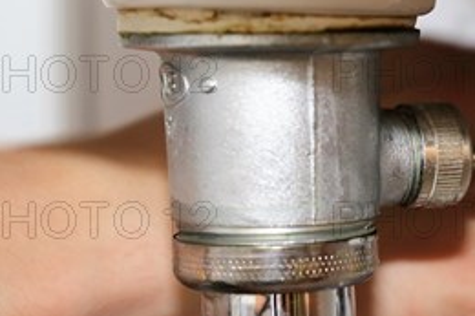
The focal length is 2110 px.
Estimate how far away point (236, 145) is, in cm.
40.2
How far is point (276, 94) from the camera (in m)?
0.402
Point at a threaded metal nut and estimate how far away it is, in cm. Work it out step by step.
Position in the image: (443, 156)
Edges: (439, 105), (446, 205)
Span in the image = sqrt((446 - 439)^2 + (205 - 105)^2) = 100 px
Real span ≈ 2.1 cm
Depth = focal length * real span / span in the image = 2110 * 2.1 / 100 = 44.3 cm
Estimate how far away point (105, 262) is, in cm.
50.6
